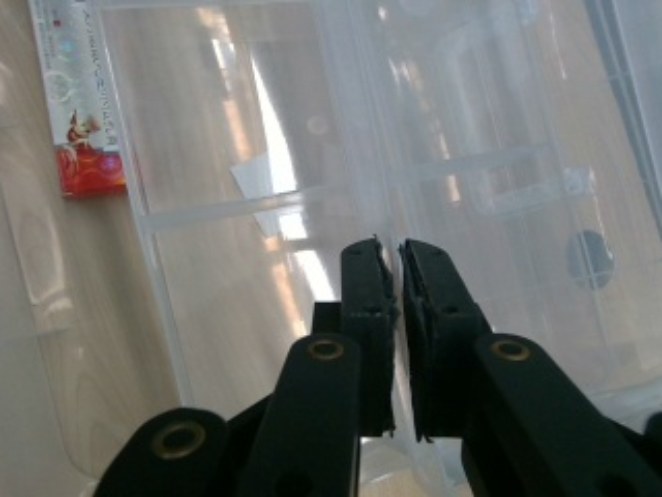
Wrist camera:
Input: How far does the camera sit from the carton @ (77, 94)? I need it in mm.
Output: 274 millimeters.
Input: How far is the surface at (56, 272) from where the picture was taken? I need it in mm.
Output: 264 millimeters.
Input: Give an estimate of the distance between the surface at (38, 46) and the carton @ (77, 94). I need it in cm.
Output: 3.6 centimeters.
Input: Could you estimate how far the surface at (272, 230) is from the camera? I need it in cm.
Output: 28.5 centimeters.
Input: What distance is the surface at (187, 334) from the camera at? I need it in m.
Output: 0.270 meters.
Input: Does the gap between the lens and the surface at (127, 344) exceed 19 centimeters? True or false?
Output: True.
